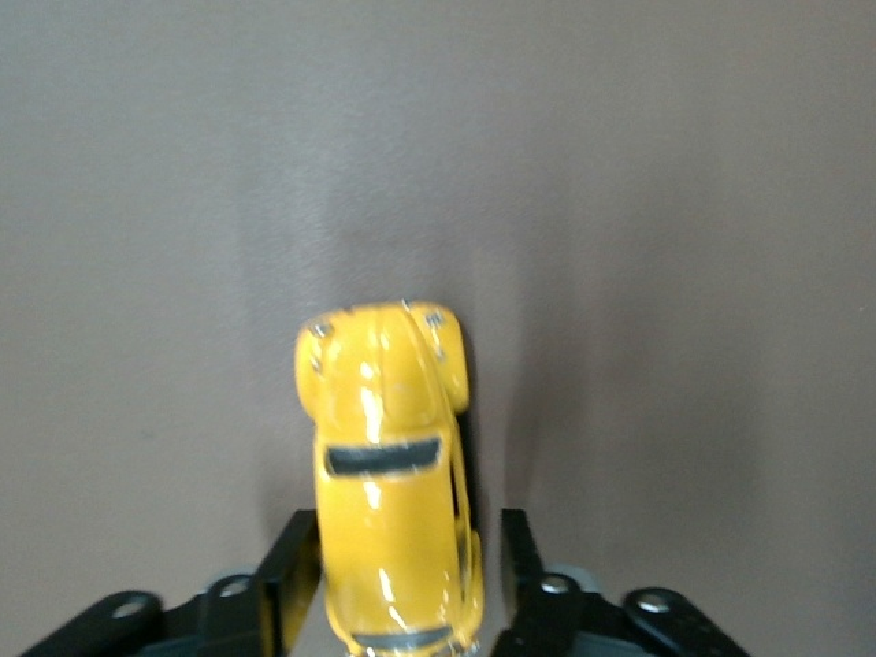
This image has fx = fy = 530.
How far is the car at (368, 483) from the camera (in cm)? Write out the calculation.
Physical size: about 3.9 cm
Opposite edges: (316, 488), (465, 475)
Size in the image = sqrt((465 - 316)^2 + (488 - 475)^2) = 150 px
Depth = focal length * physical size / size in the image = 530 * 3.9 / 150 = 13.8 cm
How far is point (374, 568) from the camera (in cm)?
13.0
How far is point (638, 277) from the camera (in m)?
0.16
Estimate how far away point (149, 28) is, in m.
0.16
